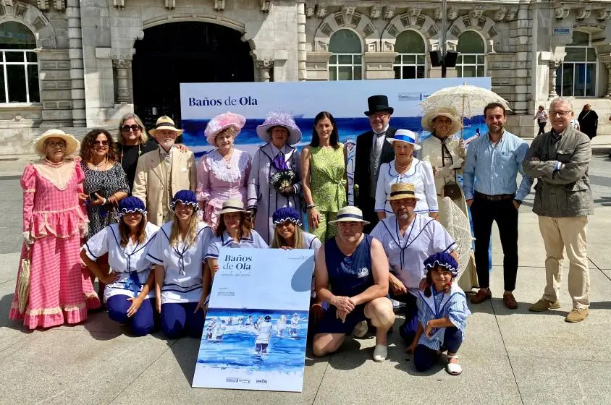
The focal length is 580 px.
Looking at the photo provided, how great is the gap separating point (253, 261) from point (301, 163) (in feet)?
4.49

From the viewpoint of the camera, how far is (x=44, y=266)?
210 inches

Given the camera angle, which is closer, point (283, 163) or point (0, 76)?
point (283, 163)

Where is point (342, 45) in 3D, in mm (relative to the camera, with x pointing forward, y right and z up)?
(22891, 1464, 6153)

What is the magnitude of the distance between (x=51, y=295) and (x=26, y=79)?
17.8m

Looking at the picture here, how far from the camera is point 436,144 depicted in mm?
6000

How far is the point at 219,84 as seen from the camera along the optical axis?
24.8 ft

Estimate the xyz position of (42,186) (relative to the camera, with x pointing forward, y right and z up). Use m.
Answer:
(5.29, -2.39, 0.14)

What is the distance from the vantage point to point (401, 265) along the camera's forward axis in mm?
4895

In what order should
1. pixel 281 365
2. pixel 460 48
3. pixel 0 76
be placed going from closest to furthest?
pixel 281 365
pixel 0 76
pixel 460 48

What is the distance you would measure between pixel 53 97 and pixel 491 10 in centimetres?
1715

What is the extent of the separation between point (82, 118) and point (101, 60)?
82.6 inches

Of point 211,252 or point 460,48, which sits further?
point 460,48

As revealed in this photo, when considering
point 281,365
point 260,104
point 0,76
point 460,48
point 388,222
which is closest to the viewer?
point 281,365

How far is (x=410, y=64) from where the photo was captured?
23797mm

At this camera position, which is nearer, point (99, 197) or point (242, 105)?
point (99, 197)

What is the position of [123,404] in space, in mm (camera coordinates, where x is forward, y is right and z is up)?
(3799, -1186, -1318)

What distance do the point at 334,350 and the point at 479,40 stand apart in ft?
73.6

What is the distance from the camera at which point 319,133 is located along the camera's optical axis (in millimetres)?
5668

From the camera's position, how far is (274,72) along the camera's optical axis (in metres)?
20.6

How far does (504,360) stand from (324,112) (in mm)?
2737

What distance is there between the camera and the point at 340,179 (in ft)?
18.9

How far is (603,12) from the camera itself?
2459 cm
